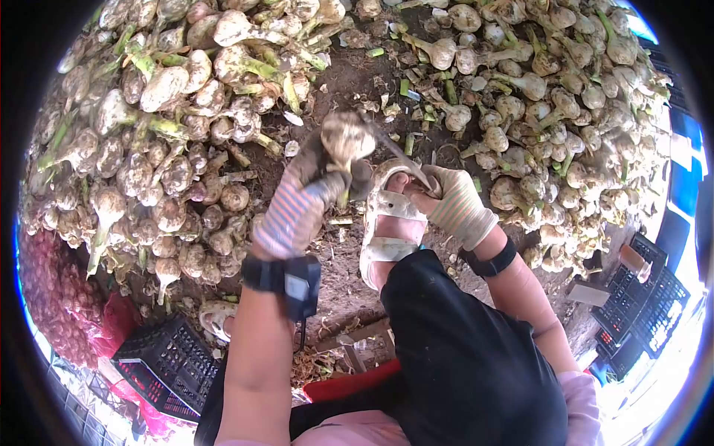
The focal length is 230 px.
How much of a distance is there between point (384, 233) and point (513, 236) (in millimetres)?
343

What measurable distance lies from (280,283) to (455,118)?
0.343 m

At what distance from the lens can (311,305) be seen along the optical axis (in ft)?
0.710

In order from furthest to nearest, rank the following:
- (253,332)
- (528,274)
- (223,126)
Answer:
1. (223,126)
2. (528,274)
3. (253,332)

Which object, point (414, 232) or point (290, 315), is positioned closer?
point (290, 315)

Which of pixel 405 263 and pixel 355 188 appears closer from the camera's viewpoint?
pixel 355 188

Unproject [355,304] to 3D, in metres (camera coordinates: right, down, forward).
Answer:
(-0.022, 0.165, 0.505)

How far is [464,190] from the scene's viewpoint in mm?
249

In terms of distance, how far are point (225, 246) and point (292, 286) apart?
0.229 m

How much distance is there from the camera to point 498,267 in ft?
0.802

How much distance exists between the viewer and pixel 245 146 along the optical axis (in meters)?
0.352

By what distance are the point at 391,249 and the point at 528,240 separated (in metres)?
0.398

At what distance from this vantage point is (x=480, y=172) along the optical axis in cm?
38.9

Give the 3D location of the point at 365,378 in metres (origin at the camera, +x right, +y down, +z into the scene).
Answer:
(0.002, 0.276, 0.369)

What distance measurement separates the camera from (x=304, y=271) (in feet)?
0.669

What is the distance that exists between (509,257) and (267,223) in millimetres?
281

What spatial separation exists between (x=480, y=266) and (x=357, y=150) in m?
0.213

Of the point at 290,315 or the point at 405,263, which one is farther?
the point at 405,263

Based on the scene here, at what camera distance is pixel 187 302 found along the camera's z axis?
0.463 meters

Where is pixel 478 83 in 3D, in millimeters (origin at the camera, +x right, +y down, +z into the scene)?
(199, -262, 300)

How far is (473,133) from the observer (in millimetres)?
357

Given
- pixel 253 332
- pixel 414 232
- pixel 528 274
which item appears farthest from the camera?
pixel 414 232

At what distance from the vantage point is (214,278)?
0.357 metres
